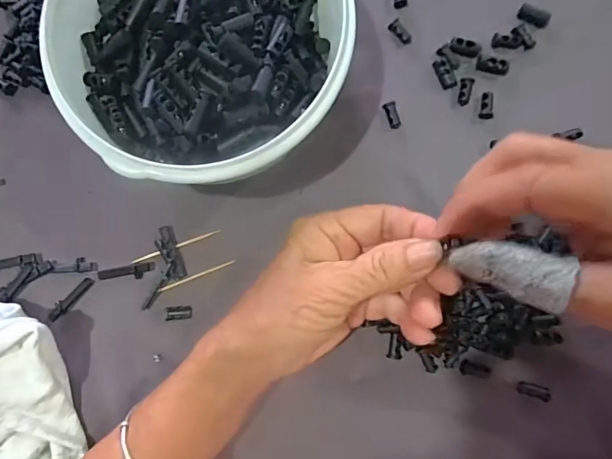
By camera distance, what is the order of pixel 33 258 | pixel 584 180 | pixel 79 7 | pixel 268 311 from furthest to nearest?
pixel 33 258 → pixel 79 7 → pixel 268 311 → pixel 584 180

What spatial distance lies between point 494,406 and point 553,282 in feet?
0.426

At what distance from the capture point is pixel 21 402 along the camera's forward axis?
24.7 cm

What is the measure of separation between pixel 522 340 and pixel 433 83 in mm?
170

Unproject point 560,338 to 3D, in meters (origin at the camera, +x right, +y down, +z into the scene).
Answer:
(0.147, 0.065, 0.289)

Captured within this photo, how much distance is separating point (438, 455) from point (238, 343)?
5.85 inches

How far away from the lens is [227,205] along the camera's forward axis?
0.291m

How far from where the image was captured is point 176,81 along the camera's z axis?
23.2 centimetres

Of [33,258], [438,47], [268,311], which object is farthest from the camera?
[438,47]

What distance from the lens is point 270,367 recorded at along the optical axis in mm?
231

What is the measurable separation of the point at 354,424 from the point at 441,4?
27.6 cm

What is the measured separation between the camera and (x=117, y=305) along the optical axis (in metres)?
0.283

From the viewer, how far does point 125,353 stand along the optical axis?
0.282 m

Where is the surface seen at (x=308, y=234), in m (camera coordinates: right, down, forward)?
(-0.001, 0.002, 0.237)

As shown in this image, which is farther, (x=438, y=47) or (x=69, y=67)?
(x=438, y=47)

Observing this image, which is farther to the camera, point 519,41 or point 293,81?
point 519,41

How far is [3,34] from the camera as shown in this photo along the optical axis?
28.8 centimetres

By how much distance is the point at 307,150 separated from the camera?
29.1 cm

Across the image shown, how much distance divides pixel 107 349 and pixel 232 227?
116mm

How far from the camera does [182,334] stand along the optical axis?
28.5 centimetres

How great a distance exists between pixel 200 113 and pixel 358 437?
0.215m

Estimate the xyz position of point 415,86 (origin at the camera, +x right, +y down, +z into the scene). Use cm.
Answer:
(6.9, -9.4, 30.7)
